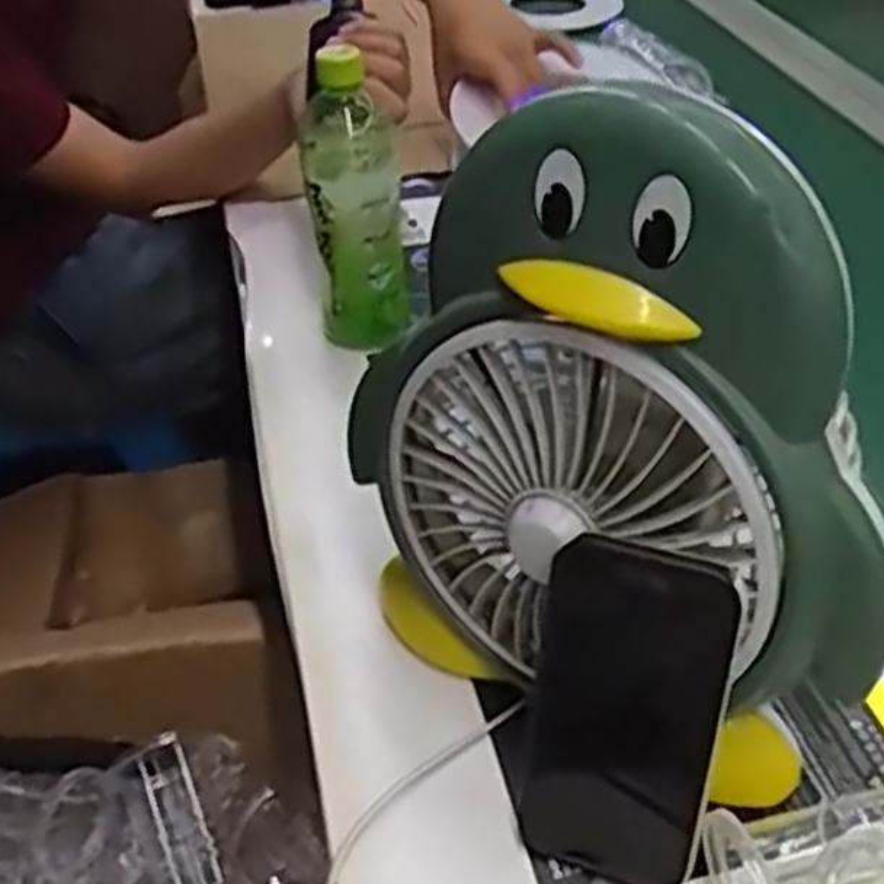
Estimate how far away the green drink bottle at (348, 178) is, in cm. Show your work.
Endpoints: (331, 43), (377, 351)
True size ≈ 21.4 cm
Size in pixels = √((377 − 331)² + (351 − 43)²) = 311 px
Focal length ≈ 1050 px
Distance = focal length × true size ÷ size in pixels = 1050 × 21.4 ÷ 311 = 72.3 cm
